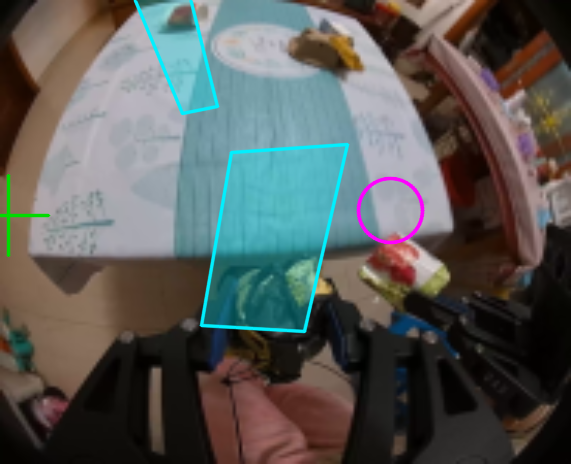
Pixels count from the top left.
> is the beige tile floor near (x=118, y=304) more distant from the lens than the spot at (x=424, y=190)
yes
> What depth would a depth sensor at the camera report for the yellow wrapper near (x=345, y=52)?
Around 272 millimeters.
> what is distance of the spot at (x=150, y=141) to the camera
Its depth is about 222 millimeters.
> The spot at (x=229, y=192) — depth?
It's roughly 231 millimeters from the lens.
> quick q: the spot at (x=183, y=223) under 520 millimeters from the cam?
yes
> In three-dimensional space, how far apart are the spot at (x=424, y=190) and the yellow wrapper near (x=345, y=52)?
Roughly 265 millimeters.
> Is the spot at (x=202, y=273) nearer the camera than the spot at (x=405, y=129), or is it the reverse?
The spot at (x=405, y=129) is nearer the lens.
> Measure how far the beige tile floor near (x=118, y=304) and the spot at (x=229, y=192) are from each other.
854 millimeters or so.
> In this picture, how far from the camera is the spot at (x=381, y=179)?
Its depth is about 283 millimeters.
